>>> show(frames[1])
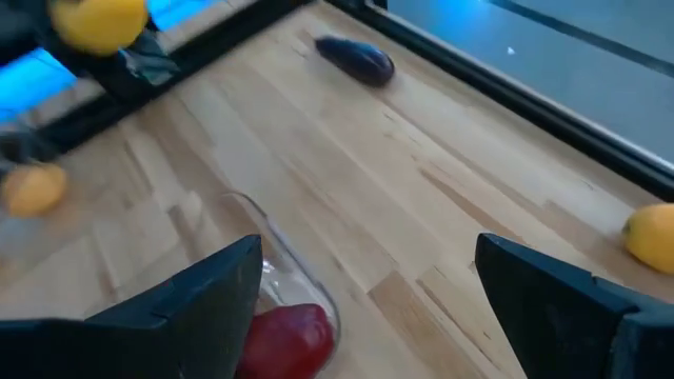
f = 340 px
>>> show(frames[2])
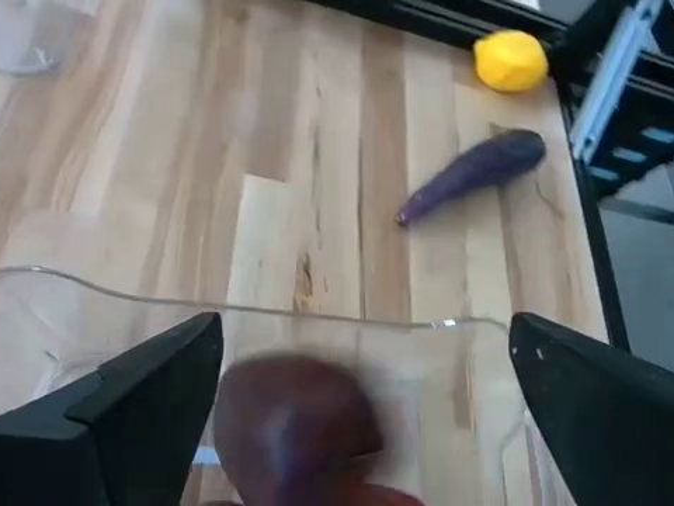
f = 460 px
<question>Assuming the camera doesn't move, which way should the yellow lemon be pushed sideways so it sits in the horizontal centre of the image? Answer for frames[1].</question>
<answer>right</answer>
